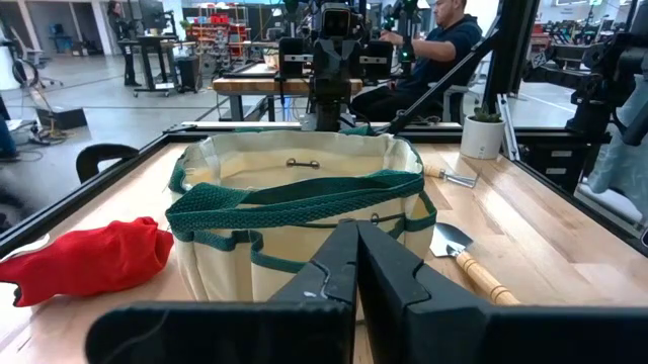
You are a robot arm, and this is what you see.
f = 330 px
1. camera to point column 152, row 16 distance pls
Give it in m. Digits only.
4.14
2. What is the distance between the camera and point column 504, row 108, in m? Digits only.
0.70
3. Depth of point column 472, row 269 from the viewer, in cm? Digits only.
33
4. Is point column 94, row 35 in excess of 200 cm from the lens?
yes
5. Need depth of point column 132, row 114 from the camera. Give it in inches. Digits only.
142
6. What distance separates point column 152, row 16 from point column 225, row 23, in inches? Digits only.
39
